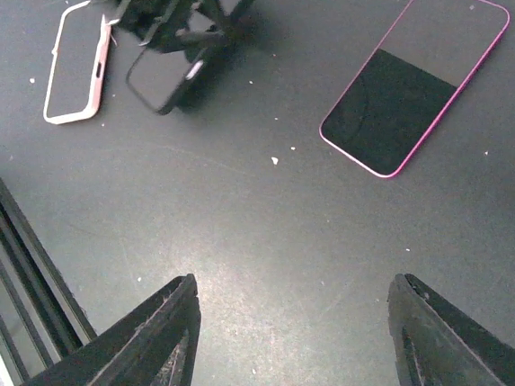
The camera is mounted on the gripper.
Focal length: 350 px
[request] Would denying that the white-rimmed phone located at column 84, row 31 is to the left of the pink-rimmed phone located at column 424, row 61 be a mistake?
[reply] yes
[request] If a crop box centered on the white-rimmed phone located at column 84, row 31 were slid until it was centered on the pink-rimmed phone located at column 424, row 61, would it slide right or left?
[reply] right
